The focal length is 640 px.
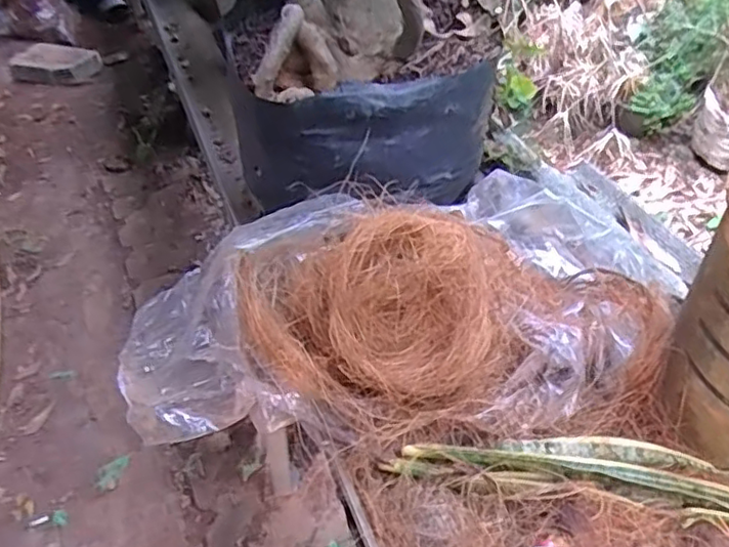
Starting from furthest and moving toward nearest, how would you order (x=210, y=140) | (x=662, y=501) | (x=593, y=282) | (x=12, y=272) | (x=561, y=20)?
(x=561, y=20) → (x=12, y=272) → (x=210, y=140) → (x=593, y=282) → (x=662, y=501)

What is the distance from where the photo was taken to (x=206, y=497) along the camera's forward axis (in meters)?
1.221

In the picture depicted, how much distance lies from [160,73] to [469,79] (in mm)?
2201

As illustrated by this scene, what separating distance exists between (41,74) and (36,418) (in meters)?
1.471

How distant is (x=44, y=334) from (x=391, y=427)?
1.412 metres

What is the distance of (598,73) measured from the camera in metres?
2.408

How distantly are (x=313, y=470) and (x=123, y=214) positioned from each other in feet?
3.591

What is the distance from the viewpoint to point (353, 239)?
1.505 feet

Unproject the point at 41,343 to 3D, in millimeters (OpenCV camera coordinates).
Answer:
(-788, 173, 1577)

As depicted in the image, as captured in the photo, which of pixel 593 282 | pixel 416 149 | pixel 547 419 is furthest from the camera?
pixel 416 149

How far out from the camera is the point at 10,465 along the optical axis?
130.9 cm

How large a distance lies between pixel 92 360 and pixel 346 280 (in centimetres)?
123.5

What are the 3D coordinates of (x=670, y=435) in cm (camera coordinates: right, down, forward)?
(21.6, 11.5, 44.2)

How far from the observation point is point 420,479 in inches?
16.92

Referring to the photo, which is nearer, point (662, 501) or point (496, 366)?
point (662, 501)

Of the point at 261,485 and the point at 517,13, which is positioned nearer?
the point at 261,485

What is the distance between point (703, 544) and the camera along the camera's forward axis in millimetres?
383

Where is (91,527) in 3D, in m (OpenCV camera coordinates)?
(-0.513, 0.478, 1.191)

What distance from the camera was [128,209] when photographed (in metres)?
1.964

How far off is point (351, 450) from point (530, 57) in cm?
247.0

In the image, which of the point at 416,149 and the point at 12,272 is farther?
the point at 12,272

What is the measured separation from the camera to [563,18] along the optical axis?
242.3cm

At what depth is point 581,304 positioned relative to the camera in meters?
0.533
